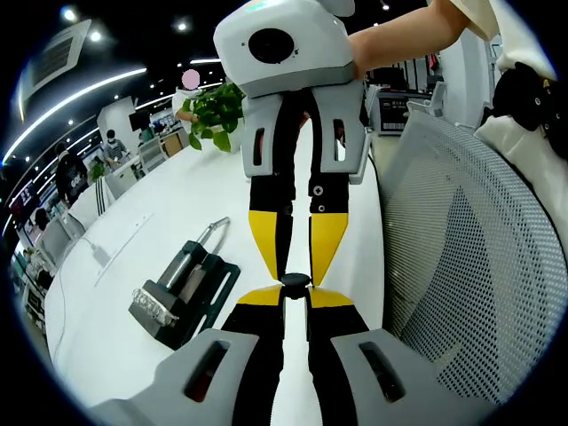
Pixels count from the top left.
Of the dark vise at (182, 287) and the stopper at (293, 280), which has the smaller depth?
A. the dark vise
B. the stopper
B
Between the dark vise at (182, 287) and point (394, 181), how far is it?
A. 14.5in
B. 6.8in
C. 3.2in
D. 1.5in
A
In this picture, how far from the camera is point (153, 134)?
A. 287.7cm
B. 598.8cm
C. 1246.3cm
A
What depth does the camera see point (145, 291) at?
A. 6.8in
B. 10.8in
A
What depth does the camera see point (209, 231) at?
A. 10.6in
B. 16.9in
A
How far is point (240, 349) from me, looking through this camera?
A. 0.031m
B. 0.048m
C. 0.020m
B
